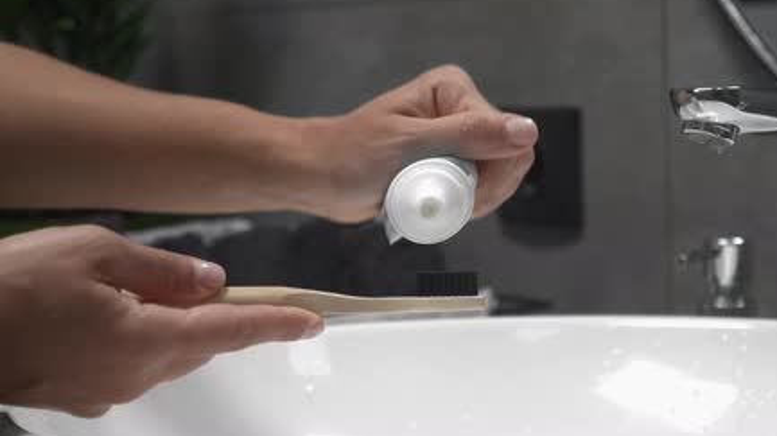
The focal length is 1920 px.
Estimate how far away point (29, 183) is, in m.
0.965
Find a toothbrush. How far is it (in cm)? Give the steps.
Position in the image: (334, 302)
Opposite edges: (216, 298), (485, 298)
Size in the image = 485 - 216 = 269 px
True size ≈ 11.1 cm
Distance from the camera = focal length · true size / size in the image = 1920 · 11.1 / 269 = 79.2 cm
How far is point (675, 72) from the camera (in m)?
1.126
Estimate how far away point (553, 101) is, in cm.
118.7
